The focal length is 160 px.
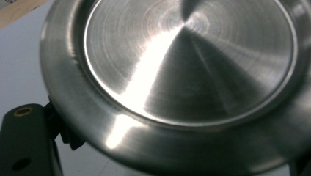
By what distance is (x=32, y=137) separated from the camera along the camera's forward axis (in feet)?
0.176

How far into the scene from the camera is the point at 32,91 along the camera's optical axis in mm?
217

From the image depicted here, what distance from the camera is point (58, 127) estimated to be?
0.073 meters

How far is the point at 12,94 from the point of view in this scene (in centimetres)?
21.4

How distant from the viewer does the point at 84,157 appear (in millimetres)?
172

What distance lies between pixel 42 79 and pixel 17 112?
19.8 cm

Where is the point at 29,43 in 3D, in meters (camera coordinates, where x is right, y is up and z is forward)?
(-0.214, 0.075, 0.269)

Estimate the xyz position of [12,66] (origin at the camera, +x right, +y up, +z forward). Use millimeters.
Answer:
(-219, 33, 242)

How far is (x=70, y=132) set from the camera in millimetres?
73

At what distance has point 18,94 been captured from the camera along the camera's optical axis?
0.214m

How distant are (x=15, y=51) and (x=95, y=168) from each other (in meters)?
0.238

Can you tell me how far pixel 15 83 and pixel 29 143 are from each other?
0.773 ft

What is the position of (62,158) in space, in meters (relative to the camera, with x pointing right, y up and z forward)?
(-0.100, -0.077, 0.171)

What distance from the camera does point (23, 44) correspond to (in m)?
0.268

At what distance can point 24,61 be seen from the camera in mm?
247

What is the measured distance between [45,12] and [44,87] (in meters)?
0.191
